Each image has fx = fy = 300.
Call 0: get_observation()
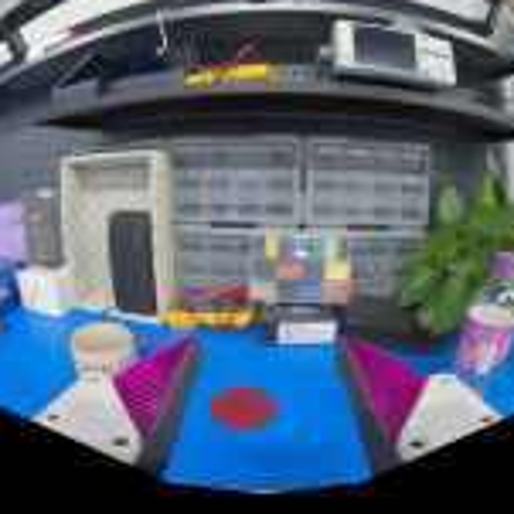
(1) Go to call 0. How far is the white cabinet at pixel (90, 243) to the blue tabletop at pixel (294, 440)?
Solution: 0.608 m
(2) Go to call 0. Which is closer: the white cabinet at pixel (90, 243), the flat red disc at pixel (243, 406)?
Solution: the flat red disc
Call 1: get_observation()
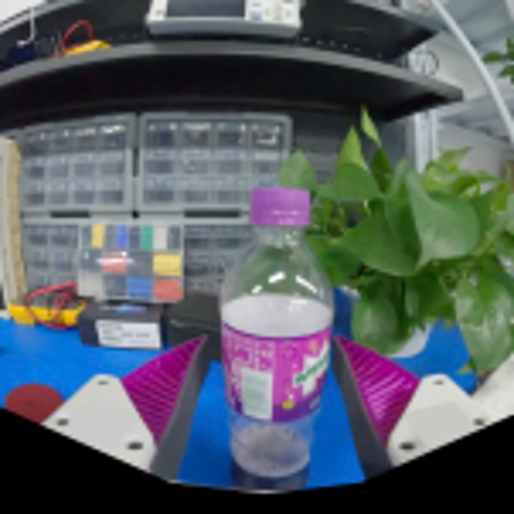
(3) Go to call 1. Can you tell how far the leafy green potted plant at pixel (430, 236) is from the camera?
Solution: 0.155 m
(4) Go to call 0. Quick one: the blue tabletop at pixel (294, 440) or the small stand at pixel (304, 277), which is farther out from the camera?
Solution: the small stand
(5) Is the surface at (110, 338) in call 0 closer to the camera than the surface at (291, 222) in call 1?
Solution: no
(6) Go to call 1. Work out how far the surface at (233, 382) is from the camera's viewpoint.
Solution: 0.149 m
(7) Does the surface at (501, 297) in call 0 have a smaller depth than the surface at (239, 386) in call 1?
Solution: no
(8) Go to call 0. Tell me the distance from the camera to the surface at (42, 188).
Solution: 0.819 m
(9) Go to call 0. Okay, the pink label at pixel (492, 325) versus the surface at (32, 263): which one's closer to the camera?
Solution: the pink label at pixel (492, 325)
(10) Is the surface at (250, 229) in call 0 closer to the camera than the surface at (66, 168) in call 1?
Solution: no
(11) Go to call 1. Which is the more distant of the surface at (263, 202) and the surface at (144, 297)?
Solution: the surface at (144, 297)
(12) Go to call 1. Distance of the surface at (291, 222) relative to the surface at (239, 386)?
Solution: 0.087 m
